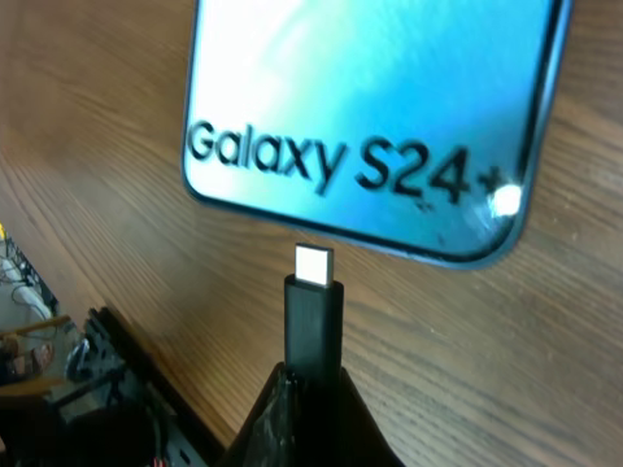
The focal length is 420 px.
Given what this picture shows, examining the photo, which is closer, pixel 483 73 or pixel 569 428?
pixel 483 73

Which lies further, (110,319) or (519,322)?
(110,319)

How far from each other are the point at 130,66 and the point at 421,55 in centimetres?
48.4

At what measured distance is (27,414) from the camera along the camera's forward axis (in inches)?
12.17

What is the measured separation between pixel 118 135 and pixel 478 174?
49.1 centimetres

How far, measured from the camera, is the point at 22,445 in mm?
285

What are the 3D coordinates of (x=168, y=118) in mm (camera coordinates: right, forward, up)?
(-145, 428, 116)

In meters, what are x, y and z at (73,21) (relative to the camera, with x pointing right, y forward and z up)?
(-0.304, 0.539, 0.271)

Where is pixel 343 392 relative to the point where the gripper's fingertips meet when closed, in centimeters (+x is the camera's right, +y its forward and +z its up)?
(0.4, -1.7, 0.5)

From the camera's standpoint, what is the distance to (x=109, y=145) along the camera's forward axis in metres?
0.487

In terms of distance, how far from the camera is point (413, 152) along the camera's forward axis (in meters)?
0.067

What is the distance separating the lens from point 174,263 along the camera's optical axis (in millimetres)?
419

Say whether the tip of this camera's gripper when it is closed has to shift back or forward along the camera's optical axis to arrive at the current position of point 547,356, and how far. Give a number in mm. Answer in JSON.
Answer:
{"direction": "forward", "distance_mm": 142}

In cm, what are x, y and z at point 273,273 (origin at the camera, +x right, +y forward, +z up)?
(-3.1, 34.9, -3.3)

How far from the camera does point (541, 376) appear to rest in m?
0.238

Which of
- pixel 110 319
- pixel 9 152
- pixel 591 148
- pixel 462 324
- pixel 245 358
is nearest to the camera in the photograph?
pixel 591 148

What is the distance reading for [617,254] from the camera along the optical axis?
0.219 meters

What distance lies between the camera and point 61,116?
552 millimetres

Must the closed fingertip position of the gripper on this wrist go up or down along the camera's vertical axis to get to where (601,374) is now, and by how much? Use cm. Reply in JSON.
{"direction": "down", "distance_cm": 4.2}

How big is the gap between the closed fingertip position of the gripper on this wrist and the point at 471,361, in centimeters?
19.7

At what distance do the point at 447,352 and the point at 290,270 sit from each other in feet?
0.441

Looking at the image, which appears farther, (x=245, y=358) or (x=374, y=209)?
(x=245, y=358)

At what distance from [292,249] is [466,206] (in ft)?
0.912

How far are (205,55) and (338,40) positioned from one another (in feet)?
0.107

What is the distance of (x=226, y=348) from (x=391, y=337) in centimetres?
16.0

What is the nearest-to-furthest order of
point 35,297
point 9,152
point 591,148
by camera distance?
point 591,148 → point 9,152 → point 35,297

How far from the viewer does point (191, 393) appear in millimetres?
402
